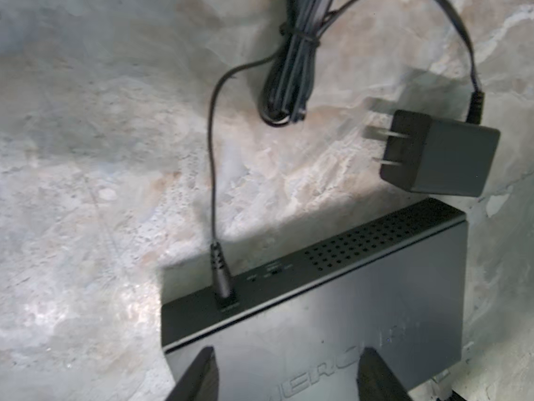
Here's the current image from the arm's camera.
**Question:** Point to the black adapter cube, then give the depth in meters.
**Answer:** (443, 154), 0.149 m

